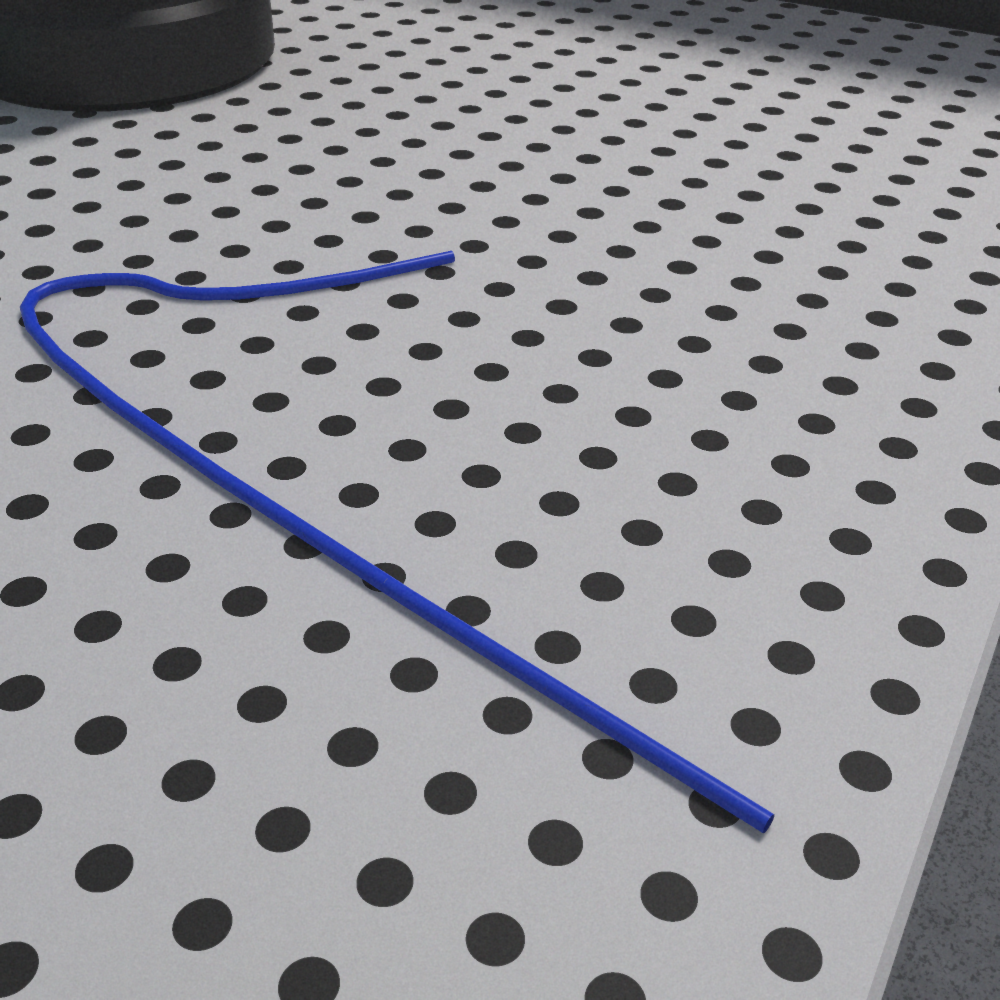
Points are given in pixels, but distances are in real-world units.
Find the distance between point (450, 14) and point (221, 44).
about 13.9 centimetres
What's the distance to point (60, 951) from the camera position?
about 17.9 centimetres
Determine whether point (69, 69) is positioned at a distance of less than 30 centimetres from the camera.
nope
